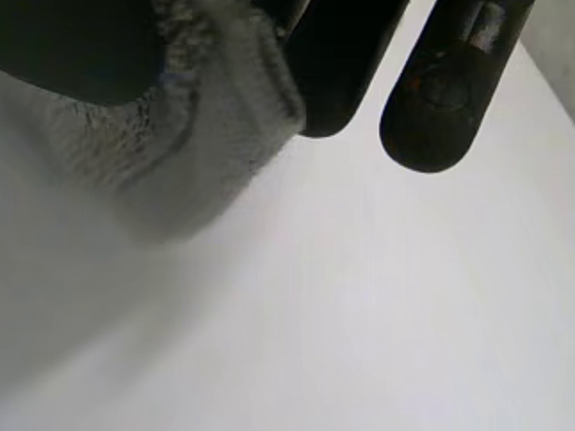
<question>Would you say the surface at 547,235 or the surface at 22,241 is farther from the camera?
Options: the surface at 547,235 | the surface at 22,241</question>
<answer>the surface at 547,235</answer>
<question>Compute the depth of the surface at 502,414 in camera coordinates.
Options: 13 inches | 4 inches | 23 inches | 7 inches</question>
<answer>13 inches</answer>
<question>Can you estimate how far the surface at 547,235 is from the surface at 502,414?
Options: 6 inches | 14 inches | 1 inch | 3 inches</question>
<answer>6 inches</answer>
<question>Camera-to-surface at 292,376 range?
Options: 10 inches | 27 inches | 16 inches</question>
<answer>10 inches</answer>
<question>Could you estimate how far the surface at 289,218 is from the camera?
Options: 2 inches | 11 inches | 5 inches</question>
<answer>11 inches</answer>
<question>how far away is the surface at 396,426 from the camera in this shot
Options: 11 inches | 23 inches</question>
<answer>11 inches</answer>
